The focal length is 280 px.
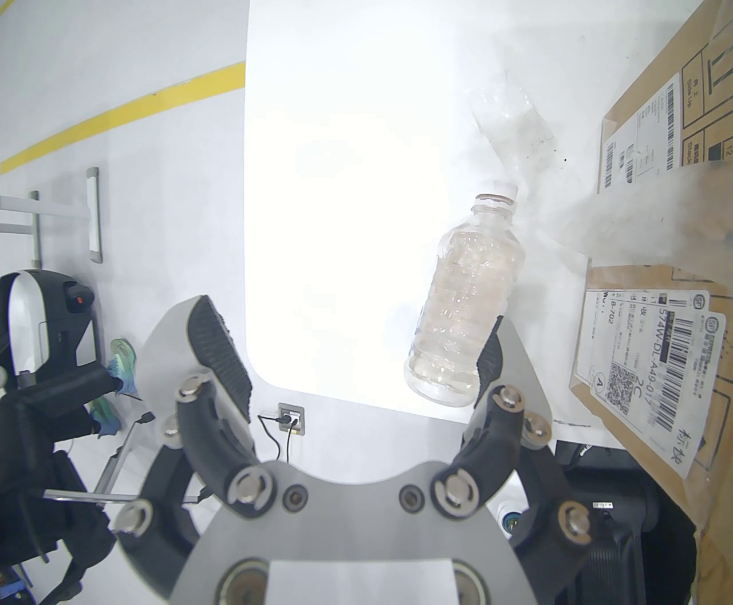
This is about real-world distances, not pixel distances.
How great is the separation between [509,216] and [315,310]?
208mm

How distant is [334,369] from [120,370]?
4.799 feet

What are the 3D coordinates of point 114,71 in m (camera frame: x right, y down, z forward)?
(-1.188, -1.138, 1.196)

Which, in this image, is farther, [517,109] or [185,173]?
[185,173]

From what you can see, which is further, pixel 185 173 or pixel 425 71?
pixel 185 173

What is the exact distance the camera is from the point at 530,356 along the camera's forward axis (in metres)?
0.247

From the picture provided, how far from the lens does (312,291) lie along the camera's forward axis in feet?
1.018

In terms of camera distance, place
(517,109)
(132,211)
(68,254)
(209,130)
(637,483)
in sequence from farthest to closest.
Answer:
1. (68,254)
2. (132,211)
3. (209,130)
4. (637,483)
5. (517,109)

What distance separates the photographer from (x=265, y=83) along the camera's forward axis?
30.1 centimetres

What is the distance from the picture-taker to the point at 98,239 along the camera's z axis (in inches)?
51.42

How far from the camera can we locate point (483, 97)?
0.776ft

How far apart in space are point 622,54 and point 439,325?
27.6cm

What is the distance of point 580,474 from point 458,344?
62.6 centimetres

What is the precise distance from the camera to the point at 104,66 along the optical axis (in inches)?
47.86

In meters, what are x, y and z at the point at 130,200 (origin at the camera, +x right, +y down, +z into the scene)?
(-1.058, -0.482, 1.222)

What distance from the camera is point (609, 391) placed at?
0.572 ft

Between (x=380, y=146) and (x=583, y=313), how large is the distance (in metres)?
0.243

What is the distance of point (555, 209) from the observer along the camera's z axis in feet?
0.752

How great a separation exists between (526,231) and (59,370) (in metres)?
1.880

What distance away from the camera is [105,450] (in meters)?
1.473

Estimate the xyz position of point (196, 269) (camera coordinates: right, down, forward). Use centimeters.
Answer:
(-66.9, -14.4, 112.3)

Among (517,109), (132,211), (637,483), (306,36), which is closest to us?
(517,109)

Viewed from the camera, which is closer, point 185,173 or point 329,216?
point 329,216
